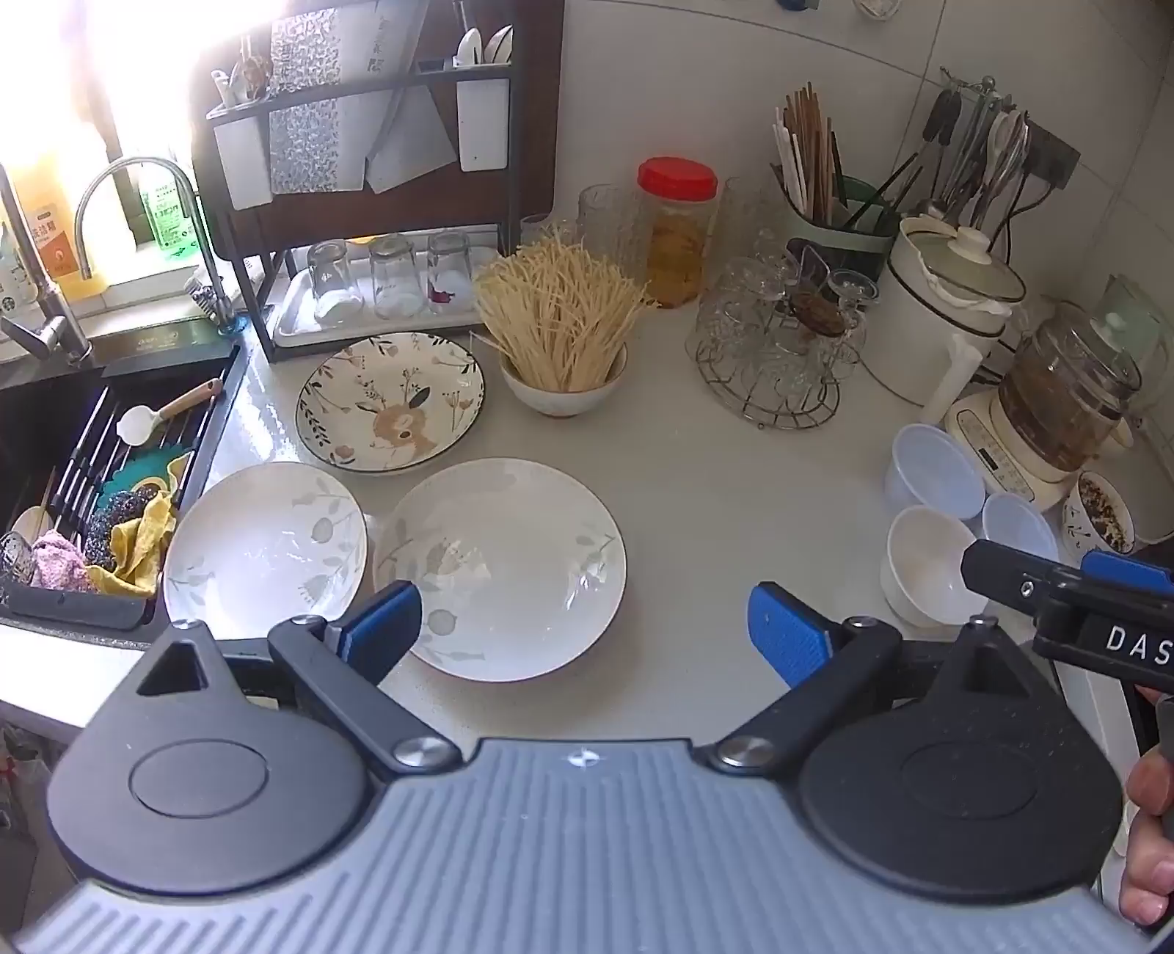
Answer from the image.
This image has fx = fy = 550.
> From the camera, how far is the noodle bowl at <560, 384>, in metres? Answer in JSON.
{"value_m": 0.491}
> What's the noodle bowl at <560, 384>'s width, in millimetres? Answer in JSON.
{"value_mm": 145}
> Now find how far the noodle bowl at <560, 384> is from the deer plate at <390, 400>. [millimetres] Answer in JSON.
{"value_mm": 169}
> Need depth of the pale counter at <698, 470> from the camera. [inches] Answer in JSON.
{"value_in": 19.8}
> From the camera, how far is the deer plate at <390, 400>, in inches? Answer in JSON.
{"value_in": 20.1}
